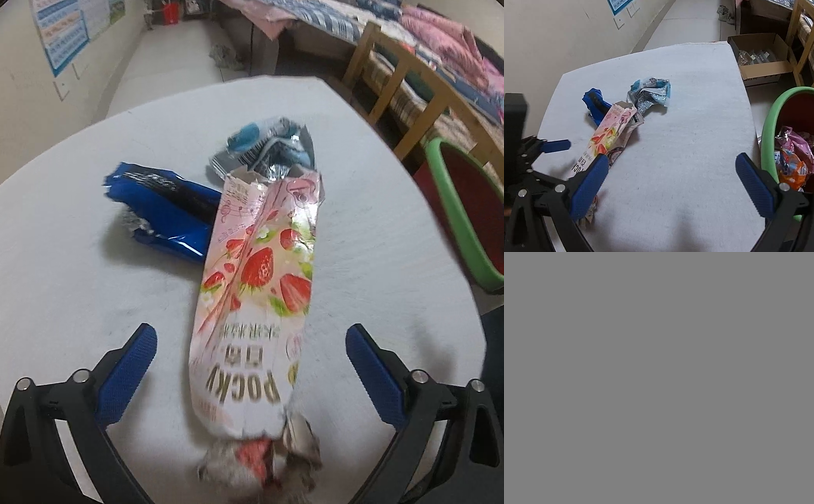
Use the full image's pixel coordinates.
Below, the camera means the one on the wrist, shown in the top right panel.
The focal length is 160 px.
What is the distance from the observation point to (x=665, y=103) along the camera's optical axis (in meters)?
0.266

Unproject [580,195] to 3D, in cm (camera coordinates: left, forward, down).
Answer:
(4.4, 7.2, 3.9)

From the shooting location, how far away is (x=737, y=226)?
0.544ft

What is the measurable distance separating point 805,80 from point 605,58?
3.358 ft

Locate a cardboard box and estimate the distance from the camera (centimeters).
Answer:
(759, 57), 63.0 centimeters

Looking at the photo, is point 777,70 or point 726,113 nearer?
point 726,113

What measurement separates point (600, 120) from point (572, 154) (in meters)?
0.107

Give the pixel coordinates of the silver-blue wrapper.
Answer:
(650,93)

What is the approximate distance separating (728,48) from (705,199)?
32.0 cm

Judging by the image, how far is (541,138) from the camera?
359mm

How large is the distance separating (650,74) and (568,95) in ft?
0.845

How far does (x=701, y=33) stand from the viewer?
3.464ft

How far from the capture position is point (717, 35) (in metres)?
0.994

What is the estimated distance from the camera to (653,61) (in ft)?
1.148

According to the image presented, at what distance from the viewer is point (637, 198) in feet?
0.743

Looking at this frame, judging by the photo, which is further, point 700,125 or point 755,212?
point 700,125

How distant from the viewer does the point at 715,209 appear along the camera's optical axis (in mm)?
187

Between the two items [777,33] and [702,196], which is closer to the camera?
[702,196]

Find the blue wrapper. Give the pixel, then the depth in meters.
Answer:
(595, 103), 0.279 meters

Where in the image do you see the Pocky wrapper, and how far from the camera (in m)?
(608, 136), 0.222 m

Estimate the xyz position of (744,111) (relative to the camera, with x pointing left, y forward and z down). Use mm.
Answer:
(-144, 235, -22)
